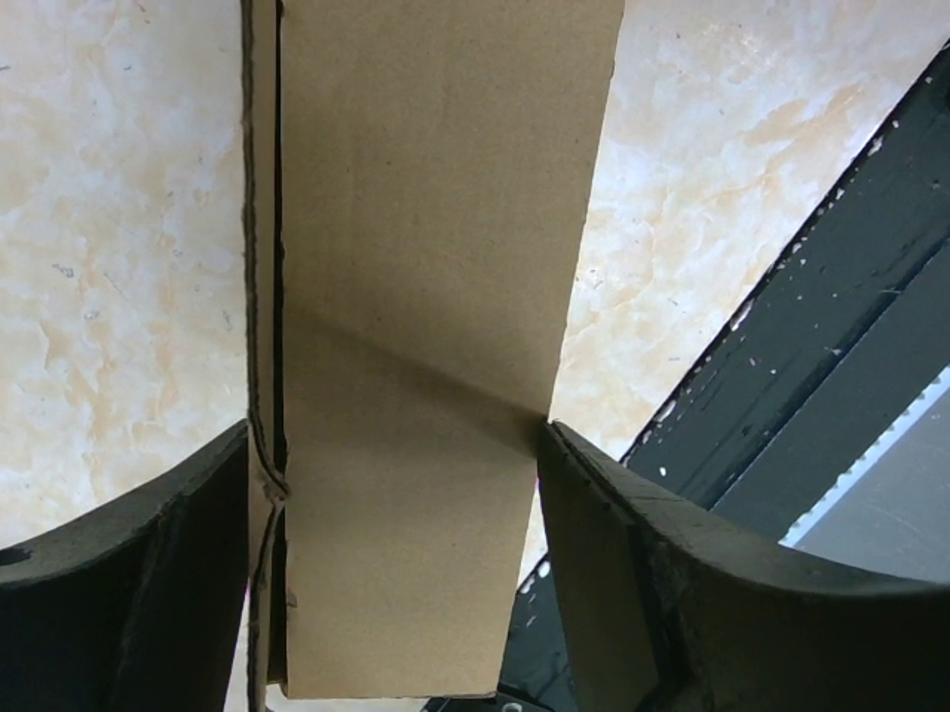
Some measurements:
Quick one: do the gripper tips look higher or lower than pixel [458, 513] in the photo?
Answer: Higher.
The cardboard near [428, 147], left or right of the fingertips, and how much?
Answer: Right: 0.5 centimetres.
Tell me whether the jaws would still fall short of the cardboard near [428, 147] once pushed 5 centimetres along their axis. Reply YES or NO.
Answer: NO.
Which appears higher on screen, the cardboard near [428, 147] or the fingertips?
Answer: The cardboard near [428, 147].
